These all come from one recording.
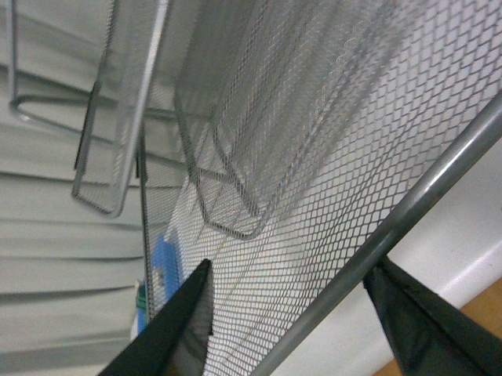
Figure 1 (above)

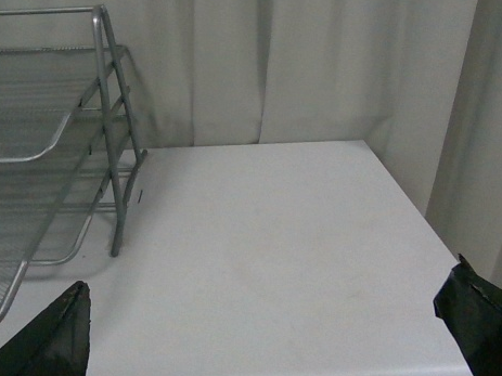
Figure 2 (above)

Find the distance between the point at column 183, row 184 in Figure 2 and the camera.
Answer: 0.658 meters
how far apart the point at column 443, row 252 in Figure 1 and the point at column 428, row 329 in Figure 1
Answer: 0.124 meters
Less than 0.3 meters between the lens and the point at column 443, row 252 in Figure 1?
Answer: yes
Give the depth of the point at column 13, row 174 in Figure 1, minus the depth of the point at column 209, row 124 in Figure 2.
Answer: -0.235 meters
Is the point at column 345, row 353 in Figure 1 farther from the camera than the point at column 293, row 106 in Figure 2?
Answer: no
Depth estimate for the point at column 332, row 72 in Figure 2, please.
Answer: 0.726 meters
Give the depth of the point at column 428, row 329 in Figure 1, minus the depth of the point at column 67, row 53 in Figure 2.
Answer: -0.546 meters
